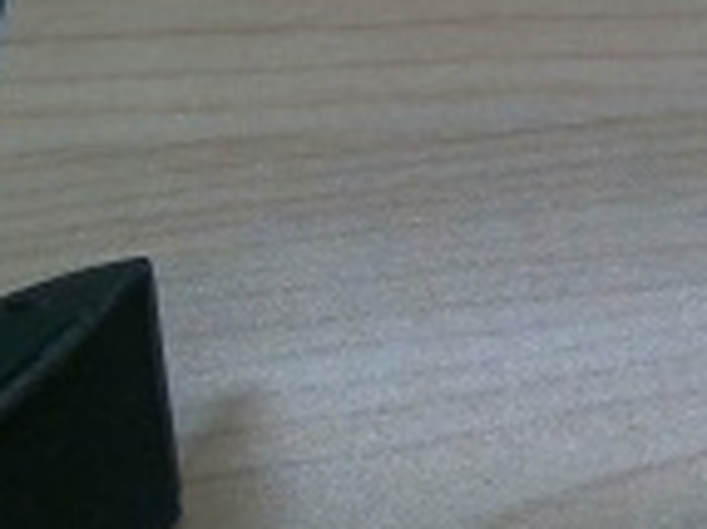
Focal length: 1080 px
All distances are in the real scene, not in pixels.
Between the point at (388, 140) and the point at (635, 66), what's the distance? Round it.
0.03 metres

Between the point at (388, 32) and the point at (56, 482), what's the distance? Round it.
0.07 metres

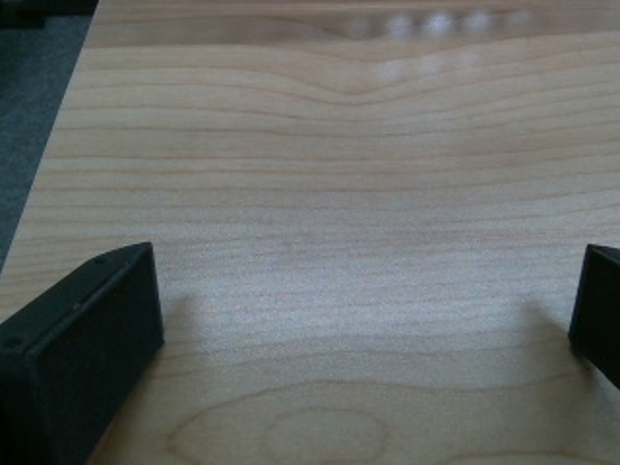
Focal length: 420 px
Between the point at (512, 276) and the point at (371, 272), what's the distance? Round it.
0.04 metres

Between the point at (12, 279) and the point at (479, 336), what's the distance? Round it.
0.12 metres

